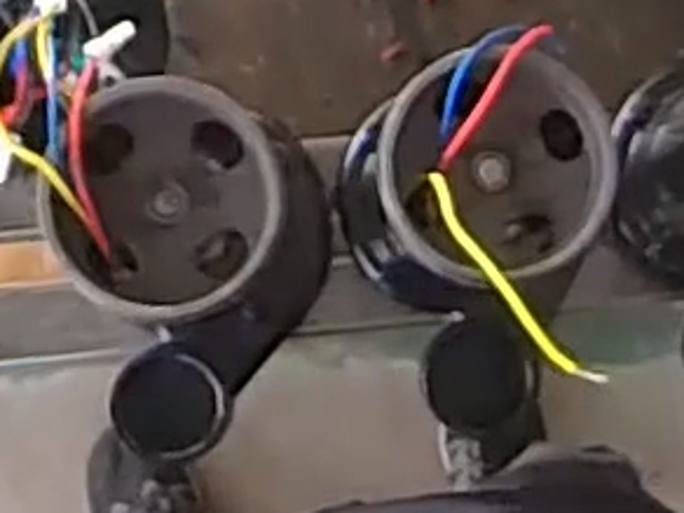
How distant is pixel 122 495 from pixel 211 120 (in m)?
0.921

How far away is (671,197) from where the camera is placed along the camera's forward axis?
0.684 meters

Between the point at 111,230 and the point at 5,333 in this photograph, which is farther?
the point at 5,333

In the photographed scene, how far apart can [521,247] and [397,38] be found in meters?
0.192

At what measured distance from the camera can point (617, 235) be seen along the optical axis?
27.71 inches

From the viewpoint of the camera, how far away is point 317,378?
1.482 meters

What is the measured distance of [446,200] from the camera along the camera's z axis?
0.528 meters

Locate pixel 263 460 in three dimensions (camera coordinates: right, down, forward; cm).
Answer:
(-7.9, 20.8, 146.0)

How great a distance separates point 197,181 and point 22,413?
3.213 feet

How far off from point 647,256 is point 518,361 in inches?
29.75

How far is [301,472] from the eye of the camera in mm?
1463

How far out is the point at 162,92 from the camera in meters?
0.546

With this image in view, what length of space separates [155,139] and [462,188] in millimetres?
120

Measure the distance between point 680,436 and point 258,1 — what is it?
2.846 ft

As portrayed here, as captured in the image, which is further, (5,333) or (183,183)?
(5,333)

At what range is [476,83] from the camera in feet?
1.773

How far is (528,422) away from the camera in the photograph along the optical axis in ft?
4.766

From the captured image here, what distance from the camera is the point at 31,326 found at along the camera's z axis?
72.1cm

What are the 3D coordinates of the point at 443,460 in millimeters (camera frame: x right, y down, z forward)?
(104, 207, 1450)

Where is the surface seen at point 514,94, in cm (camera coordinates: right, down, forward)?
(6.7, -6.3, 54.9)
